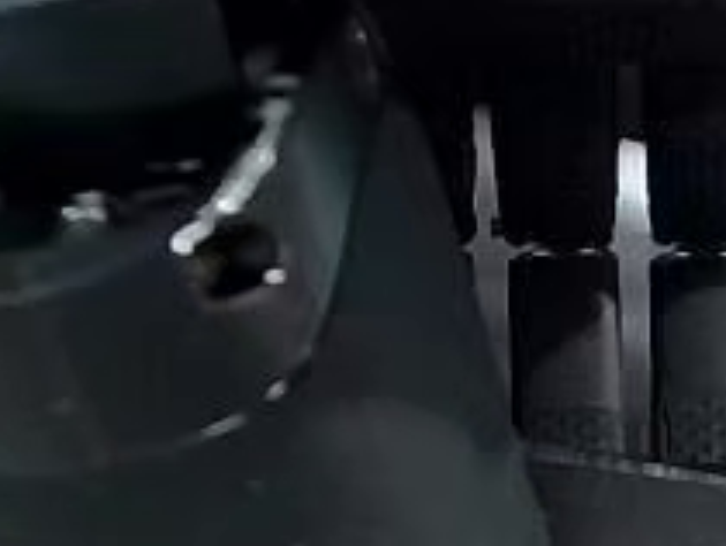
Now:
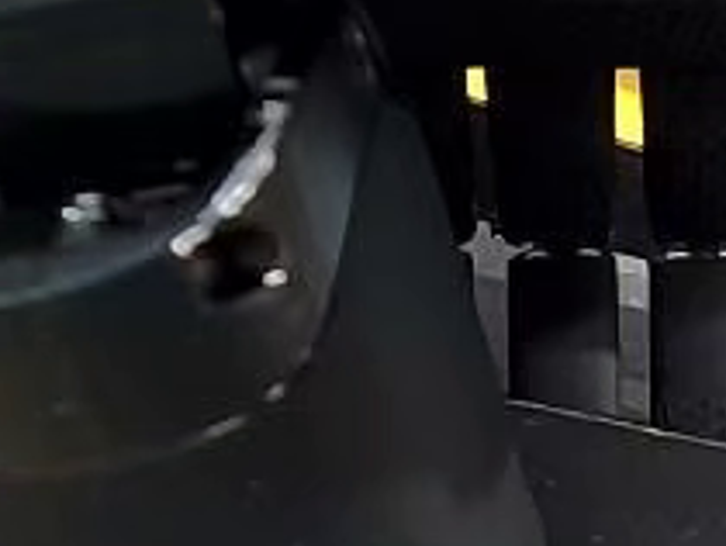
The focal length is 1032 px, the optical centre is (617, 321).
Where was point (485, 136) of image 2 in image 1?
moved
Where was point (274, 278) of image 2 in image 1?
on the gripper
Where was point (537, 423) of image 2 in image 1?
on the gripper
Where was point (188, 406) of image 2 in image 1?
on the gripper
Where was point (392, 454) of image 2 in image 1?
on the gripper
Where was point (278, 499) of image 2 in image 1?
on the gripper
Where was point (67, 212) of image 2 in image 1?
on the gripper
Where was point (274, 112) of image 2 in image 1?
on the gripper
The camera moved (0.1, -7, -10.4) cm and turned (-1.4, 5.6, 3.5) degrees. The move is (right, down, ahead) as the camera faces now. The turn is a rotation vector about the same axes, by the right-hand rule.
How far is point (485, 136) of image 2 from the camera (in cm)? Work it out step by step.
In image 1: it moved, so can't triangulate
Depth by eye ~ 11.2 cm
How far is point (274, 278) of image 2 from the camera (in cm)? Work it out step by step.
In image 1: it moves with the camera, so can't triangulate
Depth by eye ~ 5.1 cm
